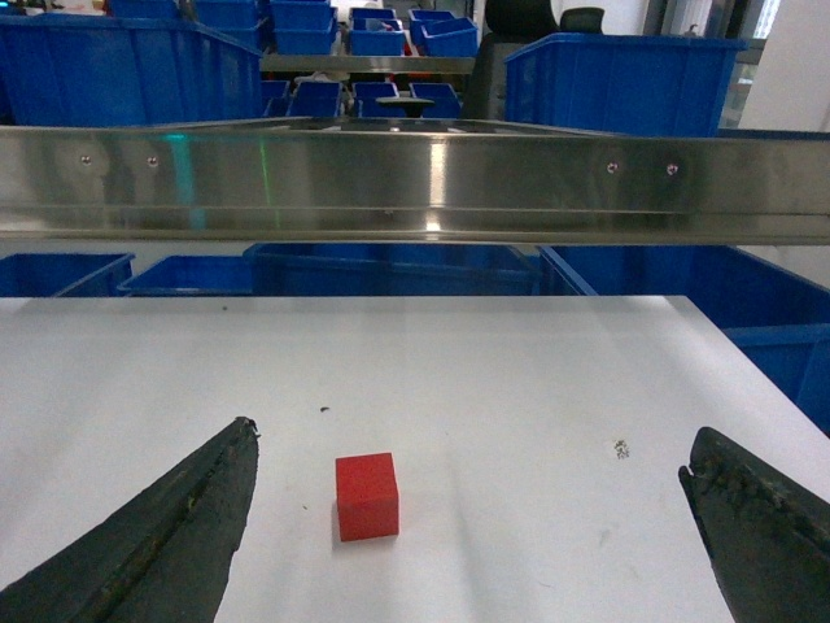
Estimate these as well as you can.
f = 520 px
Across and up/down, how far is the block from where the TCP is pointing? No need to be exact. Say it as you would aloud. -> Forty-four millimetres to the left; one hundred fifty-eight millimetres down
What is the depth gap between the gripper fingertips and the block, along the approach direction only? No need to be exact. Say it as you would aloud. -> One hundred twenty-eight millimetres
